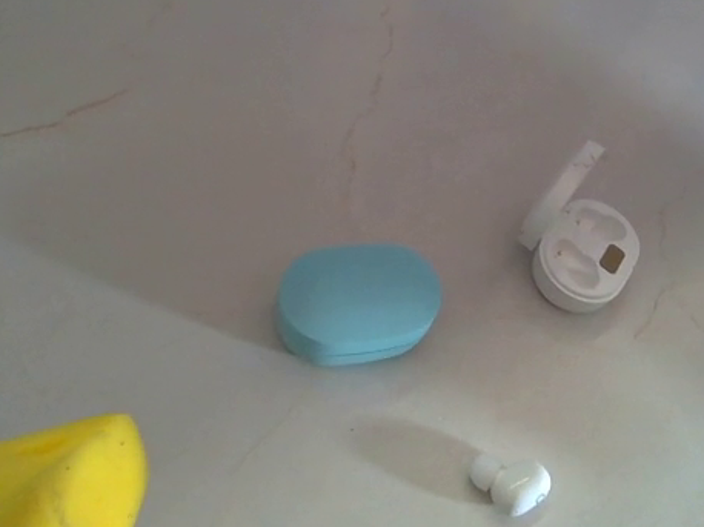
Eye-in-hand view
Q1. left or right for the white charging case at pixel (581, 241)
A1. right

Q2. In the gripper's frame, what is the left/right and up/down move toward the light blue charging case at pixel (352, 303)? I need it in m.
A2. left: 0.031 metres and down: 0.046 metres

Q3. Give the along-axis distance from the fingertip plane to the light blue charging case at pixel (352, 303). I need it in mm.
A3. 107 millimetres

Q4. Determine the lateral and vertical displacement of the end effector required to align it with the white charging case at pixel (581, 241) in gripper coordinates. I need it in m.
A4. right: 0.062 metres and down: 0.053 metres

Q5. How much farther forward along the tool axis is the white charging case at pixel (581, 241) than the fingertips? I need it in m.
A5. 0.167 metres

